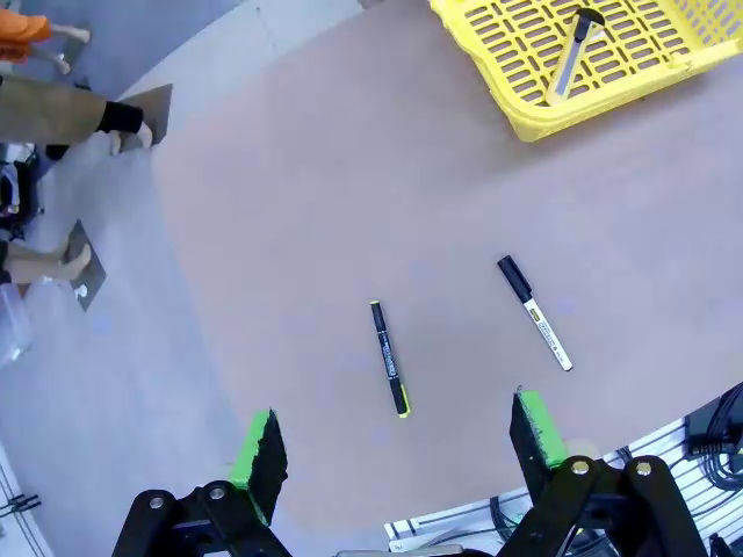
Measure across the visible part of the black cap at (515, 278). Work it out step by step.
Actual span ~ 5.0 cm
Edges: (502, 258), (529, 299)
Apparent span = sqrt((529 - 502)**2 + (299 - 258)**2) = 49 px
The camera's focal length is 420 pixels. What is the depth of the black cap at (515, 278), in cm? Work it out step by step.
Depth = focal length * actual span / apparent span = 420 * 5.0 / 49 = 42.9 cm
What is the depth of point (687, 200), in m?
0.359
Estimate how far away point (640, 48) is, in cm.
35.4
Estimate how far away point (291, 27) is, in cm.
142.6
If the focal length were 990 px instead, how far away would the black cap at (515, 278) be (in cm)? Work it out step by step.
Depth = focal length * actual span / apparent span = 990 * 5.0 / 49 = 101.0 cm
